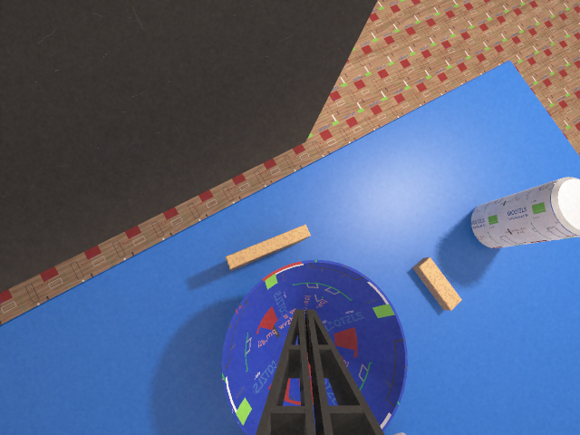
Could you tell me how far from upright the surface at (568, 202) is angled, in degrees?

90 degrees

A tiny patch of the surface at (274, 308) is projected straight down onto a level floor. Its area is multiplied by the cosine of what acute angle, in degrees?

52 degrees

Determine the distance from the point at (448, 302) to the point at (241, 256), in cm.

27.1 centimetres

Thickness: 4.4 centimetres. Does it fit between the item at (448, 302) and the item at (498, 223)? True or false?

true

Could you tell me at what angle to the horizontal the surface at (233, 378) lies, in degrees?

63 degrees

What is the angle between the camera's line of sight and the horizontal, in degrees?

74 degrees

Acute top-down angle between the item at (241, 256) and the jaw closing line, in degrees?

24 degrees

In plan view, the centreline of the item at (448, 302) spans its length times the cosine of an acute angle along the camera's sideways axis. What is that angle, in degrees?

54 degrees

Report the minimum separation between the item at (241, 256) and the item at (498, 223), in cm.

24.9 centimetres

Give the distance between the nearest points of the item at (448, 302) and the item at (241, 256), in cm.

15.5 centimetres

